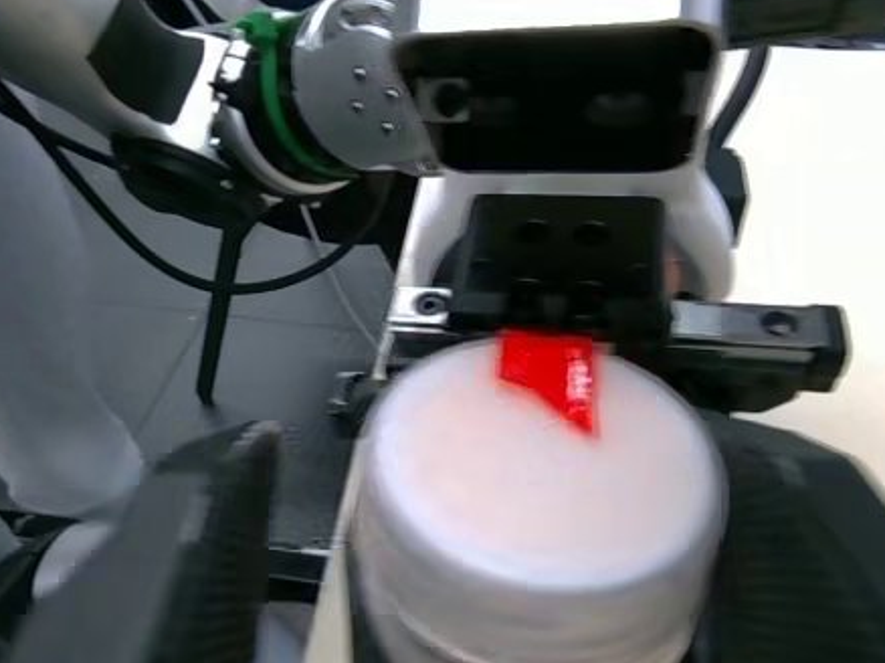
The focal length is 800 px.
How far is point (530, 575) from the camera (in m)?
0.072
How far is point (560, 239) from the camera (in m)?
0.135
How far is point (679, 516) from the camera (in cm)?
7.6
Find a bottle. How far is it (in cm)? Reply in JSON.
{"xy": [530, 554], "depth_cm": 7.4}
